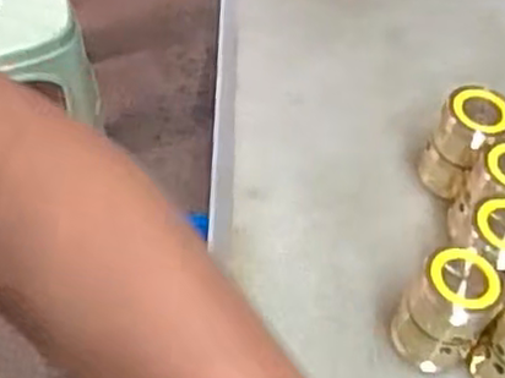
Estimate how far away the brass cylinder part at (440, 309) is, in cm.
40.3
